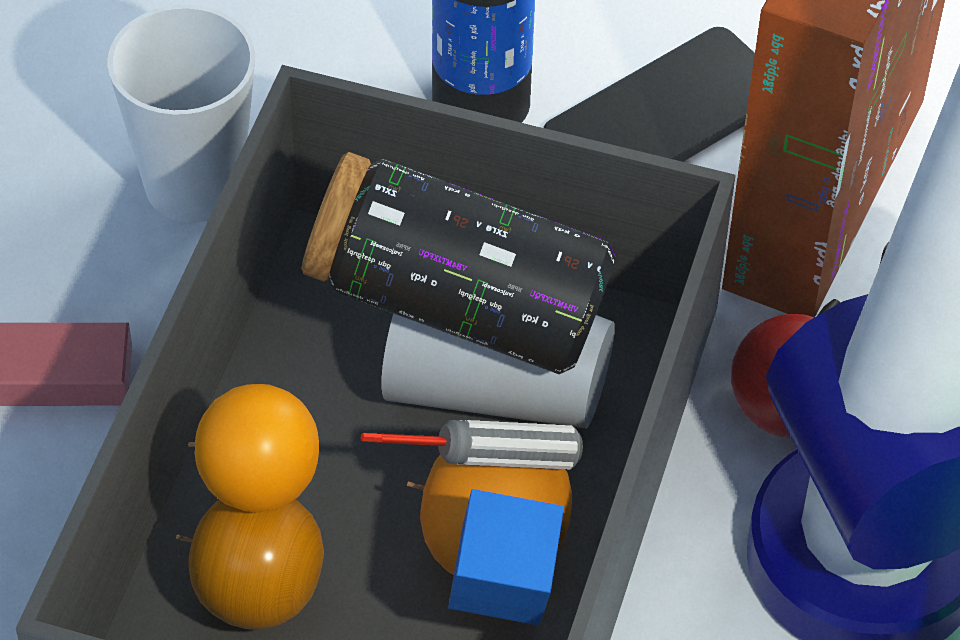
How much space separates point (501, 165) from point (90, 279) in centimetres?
25.2

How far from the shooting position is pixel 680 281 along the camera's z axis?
158.3cm

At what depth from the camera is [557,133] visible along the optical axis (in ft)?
4.999

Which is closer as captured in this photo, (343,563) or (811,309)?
(343,563)

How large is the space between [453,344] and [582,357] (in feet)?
0.227

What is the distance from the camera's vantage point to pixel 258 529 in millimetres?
1419

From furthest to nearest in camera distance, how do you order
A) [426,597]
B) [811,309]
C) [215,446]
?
[811,309], [426,597], [215,446]

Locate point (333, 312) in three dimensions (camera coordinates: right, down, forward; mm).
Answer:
(-84, -4, 1594)

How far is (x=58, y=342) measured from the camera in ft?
5.095

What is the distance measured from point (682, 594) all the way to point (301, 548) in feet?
0.692

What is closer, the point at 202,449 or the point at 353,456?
the point at 202,449

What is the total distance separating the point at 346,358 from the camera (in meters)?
1.575

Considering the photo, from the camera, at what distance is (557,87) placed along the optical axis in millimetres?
1704

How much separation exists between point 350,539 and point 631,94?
0.356 m

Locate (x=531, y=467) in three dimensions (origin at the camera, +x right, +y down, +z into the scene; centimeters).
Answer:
(2.6, 7.5, 142.3)

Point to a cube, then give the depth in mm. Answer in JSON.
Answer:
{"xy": [506, 557], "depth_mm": 1371}

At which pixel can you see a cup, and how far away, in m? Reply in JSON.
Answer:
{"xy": [184, 77], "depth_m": 1.625}

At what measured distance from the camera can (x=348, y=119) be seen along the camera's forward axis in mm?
1560

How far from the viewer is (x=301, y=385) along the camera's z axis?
156.3cm
